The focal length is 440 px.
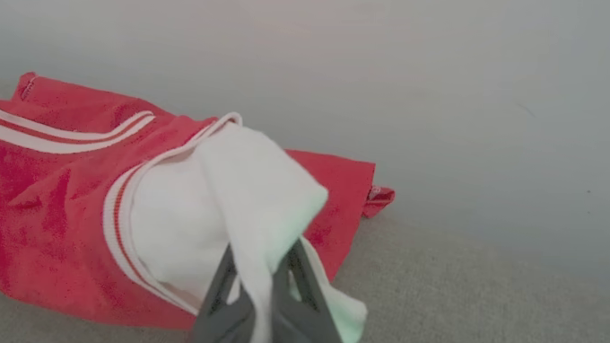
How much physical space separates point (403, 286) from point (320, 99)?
214 millimetres

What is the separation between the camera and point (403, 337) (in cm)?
25.3

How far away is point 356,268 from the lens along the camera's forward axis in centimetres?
28.3

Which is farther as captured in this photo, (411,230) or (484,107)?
(484,107)

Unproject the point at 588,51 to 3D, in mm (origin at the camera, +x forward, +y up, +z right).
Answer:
(326, 81, 192)

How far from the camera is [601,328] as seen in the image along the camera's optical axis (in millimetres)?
273

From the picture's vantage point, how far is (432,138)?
421 mm

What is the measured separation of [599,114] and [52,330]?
40.4 centimetres

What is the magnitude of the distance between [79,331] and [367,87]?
300 millimetres

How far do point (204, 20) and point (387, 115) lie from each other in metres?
0.190

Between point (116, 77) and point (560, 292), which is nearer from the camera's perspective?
point (560, 292)

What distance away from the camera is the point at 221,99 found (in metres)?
0.477

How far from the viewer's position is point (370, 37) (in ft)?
1.217

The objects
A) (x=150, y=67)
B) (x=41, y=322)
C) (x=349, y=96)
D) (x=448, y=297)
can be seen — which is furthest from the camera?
(x=150, y=67)

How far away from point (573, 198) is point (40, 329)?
433mm

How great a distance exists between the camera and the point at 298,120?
46.0 centimetres

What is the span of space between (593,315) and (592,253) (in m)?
0.202

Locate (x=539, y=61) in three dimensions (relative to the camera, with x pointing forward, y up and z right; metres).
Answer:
(0.341, 0.078, 0.167)

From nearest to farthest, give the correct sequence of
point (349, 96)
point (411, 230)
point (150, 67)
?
point (411, 230) < point (349, 96) < point (150, 67)

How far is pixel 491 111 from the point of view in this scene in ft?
1.254

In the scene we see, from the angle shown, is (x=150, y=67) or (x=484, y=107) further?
(x=150, y=67)

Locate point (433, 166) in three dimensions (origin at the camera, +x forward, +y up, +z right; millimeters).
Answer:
(444, 4, 123)

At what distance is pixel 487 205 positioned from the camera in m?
0.454
